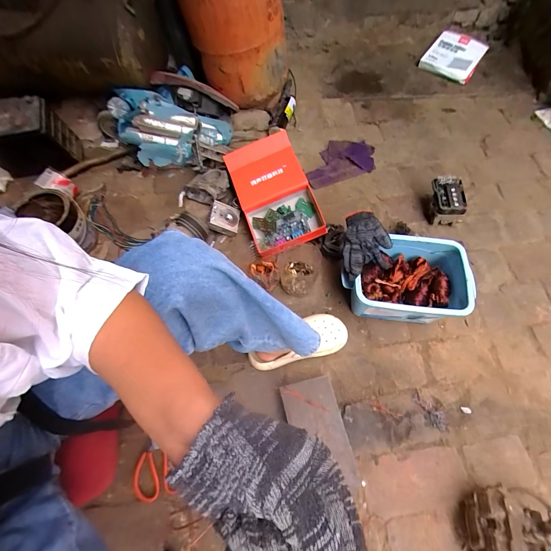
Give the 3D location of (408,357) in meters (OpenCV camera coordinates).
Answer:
(0.342, 0.211, 0.766)

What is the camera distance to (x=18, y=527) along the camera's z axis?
363 mm

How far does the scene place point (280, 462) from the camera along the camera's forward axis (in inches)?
6.73

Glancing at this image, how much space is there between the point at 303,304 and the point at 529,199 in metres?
0.793

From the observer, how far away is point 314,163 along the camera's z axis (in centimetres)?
108.3

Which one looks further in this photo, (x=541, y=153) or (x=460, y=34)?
(x=460, y=34)

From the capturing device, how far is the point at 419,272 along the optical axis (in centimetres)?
75.4

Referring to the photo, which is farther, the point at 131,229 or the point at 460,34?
the point at 460,34

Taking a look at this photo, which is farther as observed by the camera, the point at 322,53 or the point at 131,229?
the point at 322,53

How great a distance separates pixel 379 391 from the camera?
0.747m

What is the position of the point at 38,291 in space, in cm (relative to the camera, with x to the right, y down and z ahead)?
(-19.4, 1.3, 24.5)

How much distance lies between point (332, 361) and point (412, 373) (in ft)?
0.648

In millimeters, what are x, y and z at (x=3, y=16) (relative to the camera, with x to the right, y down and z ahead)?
(-816, -776, 893)

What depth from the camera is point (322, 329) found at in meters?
0.759

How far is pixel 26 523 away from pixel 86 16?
1.166 meters

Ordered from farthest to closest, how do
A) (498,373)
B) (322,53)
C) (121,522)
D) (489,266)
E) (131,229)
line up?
(322,53) → (131,229) → (489,266) → (498,373) → (121,522)

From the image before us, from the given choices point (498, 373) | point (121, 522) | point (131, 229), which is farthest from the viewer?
point (131, 229)

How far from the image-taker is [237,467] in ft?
0.551

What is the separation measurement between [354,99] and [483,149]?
0.501 meters

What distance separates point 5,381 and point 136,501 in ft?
1.970

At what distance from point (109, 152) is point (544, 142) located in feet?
4.919

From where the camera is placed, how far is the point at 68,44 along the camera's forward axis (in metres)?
0.906

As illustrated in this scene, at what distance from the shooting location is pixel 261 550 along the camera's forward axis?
169mm
